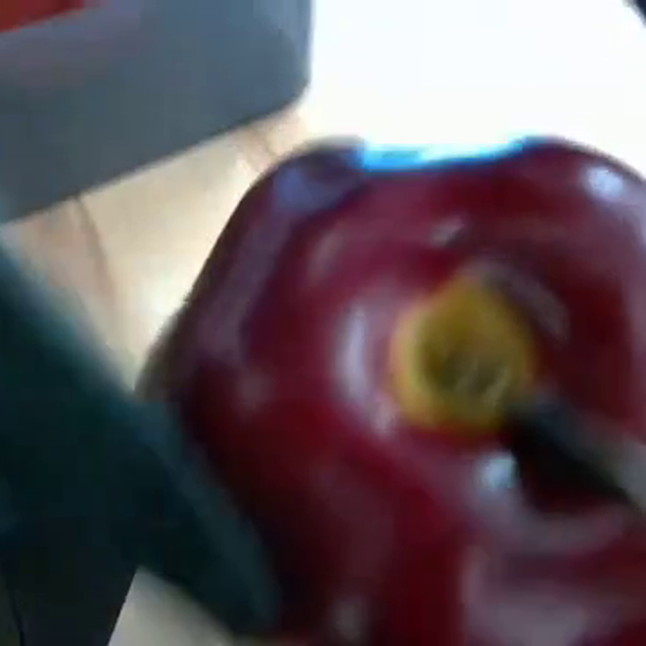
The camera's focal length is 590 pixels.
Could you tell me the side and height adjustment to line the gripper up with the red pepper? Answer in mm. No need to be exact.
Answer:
Right 2 millimetres, then up 36 millimetres.
